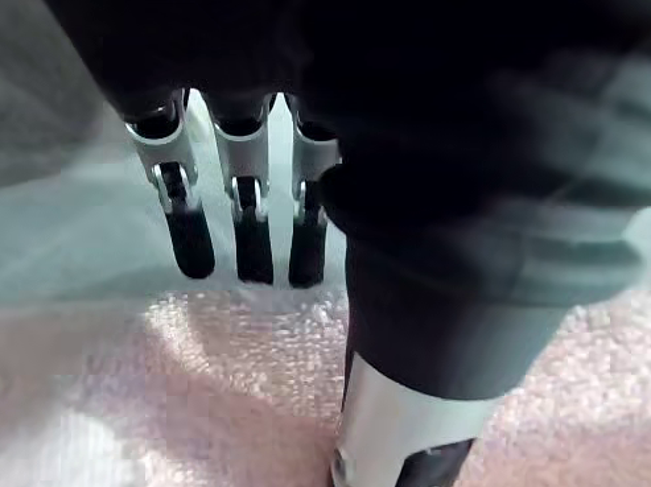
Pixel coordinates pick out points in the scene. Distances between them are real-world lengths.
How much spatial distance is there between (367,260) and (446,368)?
0.027 metres

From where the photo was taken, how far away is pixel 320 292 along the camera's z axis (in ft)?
0.442

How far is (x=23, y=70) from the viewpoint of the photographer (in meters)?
0.169

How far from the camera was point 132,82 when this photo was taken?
8.6 cm

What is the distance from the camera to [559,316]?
7.2 cm

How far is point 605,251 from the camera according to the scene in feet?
0.219

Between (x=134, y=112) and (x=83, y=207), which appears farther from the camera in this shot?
(x=83, y=207)

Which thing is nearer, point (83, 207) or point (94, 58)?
point (94, 58)

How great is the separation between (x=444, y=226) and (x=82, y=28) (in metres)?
0.074

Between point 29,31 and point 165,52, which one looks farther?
point 29,31

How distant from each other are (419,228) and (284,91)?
37 millimetres

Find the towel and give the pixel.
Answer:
(157, 454)

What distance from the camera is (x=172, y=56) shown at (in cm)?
7.8

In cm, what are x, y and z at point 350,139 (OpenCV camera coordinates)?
(0.4, -1.7, 6.9)

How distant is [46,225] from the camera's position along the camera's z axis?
161 millimetres

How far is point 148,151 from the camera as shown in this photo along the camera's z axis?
12.2 cm

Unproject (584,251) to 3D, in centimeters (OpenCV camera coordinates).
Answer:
(4.2, 0.1, 6.5)

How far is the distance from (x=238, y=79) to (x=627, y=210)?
7.1 centimetres
